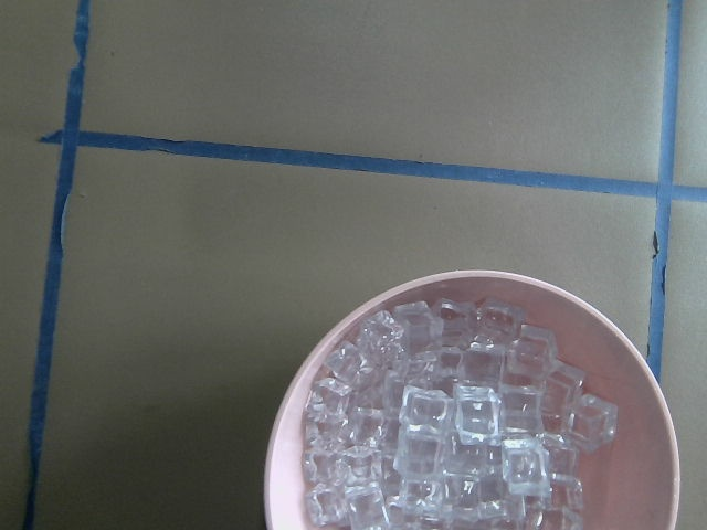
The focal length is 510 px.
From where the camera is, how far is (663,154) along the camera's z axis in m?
0.36

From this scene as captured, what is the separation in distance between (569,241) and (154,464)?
31.6 centimetres

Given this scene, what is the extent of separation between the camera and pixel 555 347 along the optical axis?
0.979ft

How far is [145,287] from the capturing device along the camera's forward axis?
0.34 m

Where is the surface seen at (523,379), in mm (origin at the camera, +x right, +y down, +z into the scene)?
(99, 68, 299)

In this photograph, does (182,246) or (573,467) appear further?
(182,246)

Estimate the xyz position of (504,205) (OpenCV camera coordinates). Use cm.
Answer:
(10.3, -3.9, 35.1)

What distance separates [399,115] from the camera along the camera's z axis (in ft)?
1.14

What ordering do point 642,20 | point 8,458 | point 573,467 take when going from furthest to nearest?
point 642,20
point 8,458
point 573,467

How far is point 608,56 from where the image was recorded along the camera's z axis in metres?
0.36

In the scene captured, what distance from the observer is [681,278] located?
0.36 meters

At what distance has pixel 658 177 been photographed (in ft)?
1.18

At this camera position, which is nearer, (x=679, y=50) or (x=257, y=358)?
(x=257, y=358)

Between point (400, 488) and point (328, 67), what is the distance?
270 mm

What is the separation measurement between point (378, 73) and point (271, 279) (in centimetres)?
15.8

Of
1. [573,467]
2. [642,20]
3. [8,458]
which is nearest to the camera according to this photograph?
[573,467]

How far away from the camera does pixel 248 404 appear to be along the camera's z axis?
1.109 ft

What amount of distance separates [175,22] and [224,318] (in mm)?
201

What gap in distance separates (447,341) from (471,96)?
0.563 feet

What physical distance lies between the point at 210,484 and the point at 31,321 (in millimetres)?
158

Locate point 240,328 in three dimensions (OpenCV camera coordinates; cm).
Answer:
(-7.6, 4.3, 33.9)

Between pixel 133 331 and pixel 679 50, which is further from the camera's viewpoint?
pixel 679 50

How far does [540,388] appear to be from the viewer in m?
0.30
